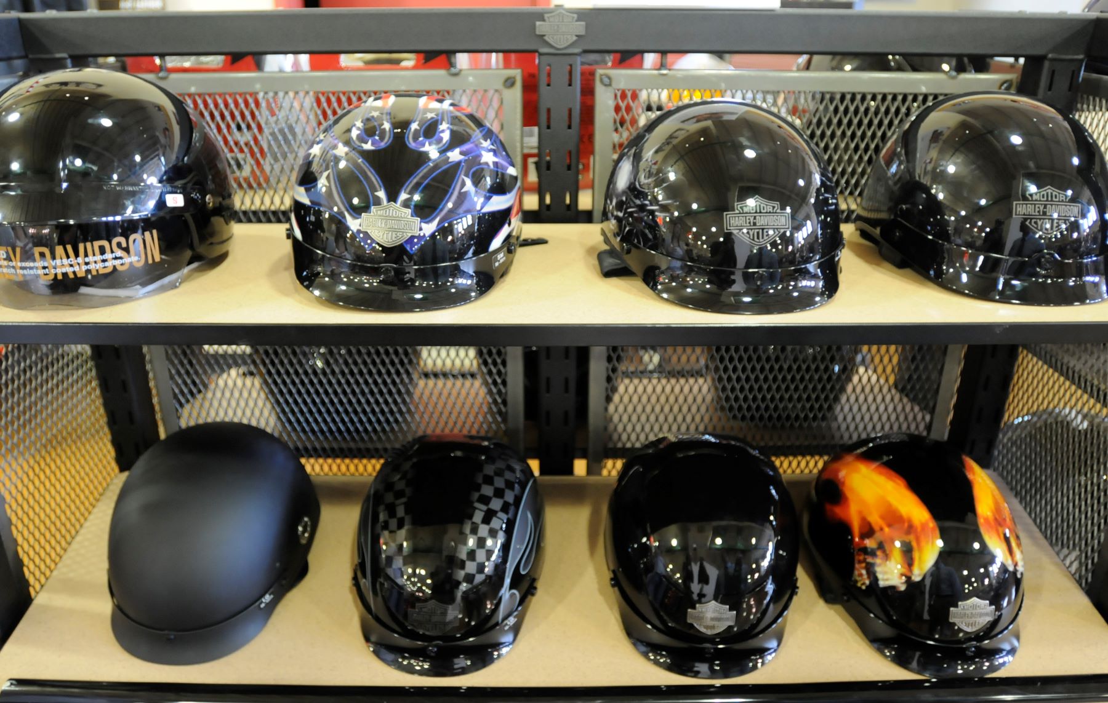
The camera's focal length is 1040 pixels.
The distance from the camera to the black motorcycle helmet @ (702,553) is 1059 mm.
Ranking the checkered pattern helmet @ (448,553) and the point at (76,471) by depth, the farther comes out as the point at (76,471).
The distance separating the checkered pattern helmet @ (448,553) and the helmet with stars design @ (404,206) is roughly 361 mm.
In this photo, of the point at (1065,258) and the point at (381,505), the one closer to the camera is the point at (1065,258).
